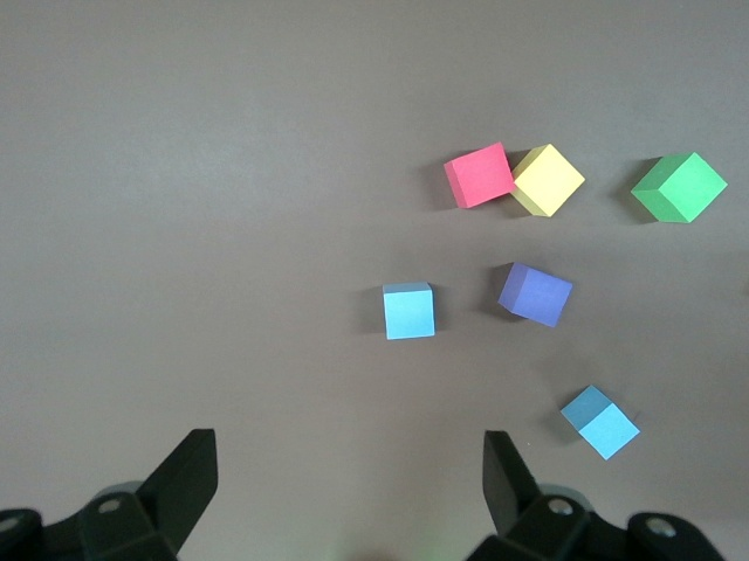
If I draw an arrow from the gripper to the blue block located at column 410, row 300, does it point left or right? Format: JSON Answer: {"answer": "right"}
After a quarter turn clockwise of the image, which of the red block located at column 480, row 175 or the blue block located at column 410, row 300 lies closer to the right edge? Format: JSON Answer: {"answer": "the red block"}
